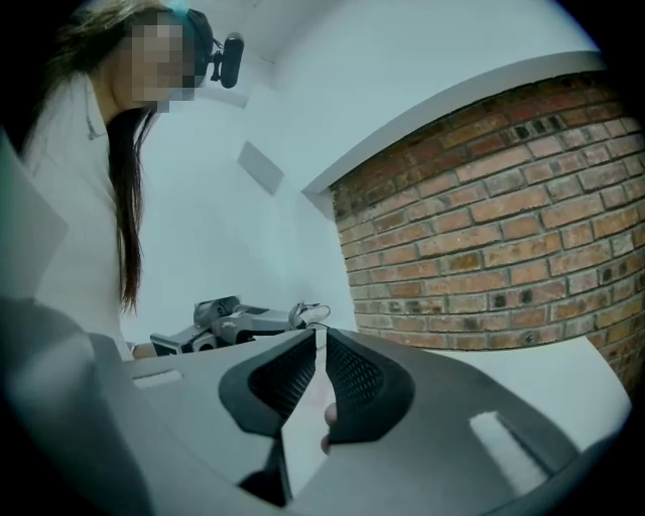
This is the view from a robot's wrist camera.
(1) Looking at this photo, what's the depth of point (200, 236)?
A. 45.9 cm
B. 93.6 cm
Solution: A
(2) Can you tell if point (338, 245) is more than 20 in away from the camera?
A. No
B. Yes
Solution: B
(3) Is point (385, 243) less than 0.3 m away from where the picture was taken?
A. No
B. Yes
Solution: A
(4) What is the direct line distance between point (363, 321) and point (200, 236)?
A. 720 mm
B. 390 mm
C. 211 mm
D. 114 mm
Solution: A
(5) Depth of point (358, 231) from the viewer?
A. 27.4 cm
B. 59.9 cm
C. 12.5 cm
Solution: B
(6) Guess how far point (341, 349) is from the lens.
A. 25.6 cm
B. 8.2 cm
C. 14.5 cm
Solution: B
